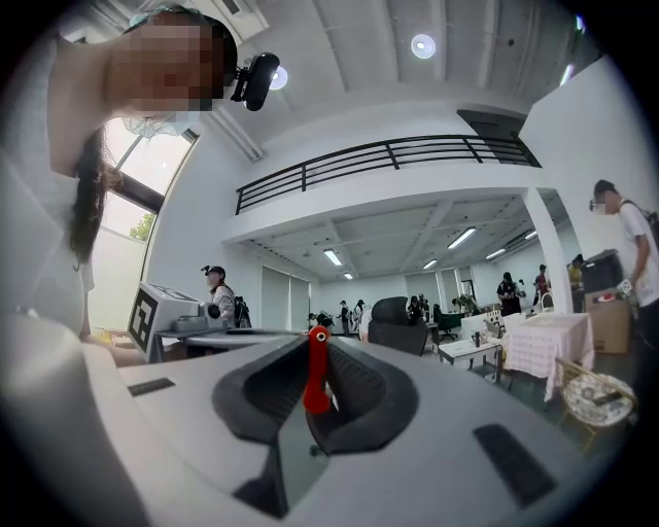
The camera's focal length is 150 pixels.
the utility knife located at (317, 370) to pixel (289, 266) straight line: 5.15 m.
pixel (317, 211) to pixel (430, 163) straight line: 2.15 m.
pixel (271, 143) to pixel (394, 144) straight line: 2.93 m.
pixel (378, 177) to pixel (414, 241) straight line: 2.62 m.
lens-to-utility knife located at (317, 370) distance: 0.10 m.
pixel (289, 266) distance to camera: 5.11 m.
